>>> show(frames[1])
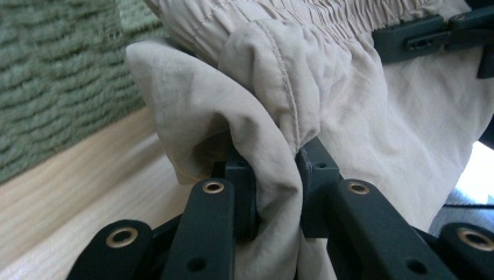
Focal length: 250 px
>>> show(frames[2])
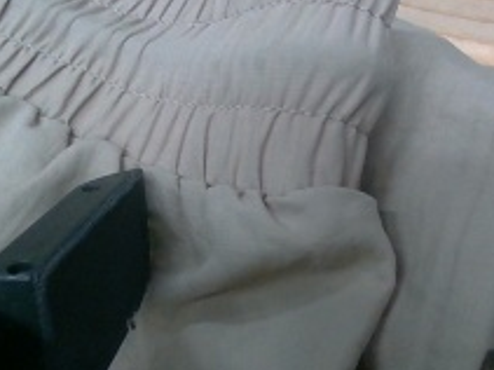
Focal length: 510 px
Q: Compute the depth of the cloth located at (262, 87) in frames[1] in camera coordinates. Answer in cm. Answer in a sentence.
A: Its depth is about 8.2 cm.
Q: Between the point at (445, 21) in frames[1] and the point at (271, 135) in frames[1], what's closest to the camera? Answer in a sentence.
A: The point at (271, 135) in frames[1] is closer.
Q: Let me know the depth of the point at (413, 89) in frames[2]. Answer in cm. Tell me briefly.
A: Around 8.5 cm.
